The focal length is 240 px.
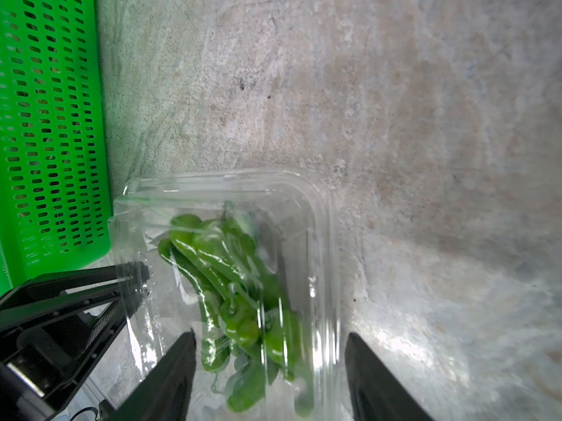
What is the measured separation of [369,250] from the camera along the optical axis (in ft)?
0.449

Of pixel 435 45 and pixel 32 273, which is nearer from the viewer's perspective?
pixel 435 45

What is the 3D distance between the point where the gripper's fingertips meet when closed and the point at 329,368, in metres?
0.084

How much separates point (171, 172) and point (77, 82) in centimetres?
12.0

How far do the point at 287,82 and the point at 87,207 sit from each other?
0.787 ft

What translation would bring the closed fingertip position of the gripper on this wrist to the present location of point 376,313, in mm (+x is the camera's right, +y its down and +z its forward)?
(58, 6, 46)

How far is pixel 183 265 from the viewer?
0.146 meters

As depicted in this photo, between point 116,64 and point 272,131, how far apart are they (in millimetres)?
187

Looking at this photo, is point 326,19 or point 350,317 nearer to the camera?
point 326,19

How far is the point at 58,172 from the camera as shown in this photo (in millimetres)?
211

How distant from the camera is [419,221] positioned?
122 mm

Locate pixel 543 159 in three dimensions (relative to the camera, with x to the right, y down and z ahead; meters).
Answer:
(0.104, -0.019, 0.097)

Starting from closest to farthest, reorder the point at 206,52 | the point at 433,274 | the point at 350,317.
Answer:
the point at 433,274 → the point at 350,317 → the point at 206,52

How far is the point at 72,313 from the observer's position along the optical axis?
14.2 cm

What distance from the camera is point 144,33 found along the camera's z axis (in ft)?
0.650

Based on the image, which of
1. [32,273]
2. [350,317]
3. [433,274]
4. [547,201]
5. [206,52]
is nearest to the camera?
[547,201]

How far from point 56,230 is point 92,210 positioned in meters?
0.036

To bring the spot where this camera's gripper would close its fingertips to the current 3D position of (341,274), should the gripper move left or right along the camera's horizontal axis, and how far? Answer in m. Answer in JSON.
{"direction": "right", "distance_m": 0.039}

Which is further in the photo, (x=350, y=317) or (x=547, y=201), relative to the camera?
(x=350, y=317)

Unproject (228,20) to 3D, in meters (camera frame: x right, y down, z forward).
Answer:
(-0.035, -0.118, 0.156)

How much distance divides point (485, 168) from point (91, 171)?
0.316m

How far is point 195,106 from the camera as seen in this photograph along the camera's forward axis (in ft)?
0.602

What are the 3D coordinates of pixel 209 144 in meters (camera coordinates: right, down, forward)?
(-0.057, -0.048, 0.184)

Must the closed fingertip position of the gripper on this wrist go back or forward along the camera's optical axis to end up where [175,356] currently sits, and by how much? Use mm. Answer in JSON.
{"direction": "back", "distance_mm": 17}

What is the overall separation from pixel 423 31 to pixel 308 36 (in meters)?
0.057

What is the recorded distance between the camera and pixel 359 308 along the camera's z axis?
145 millimetres

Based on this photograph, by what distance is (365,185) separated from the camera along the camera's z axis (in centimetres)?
13.2
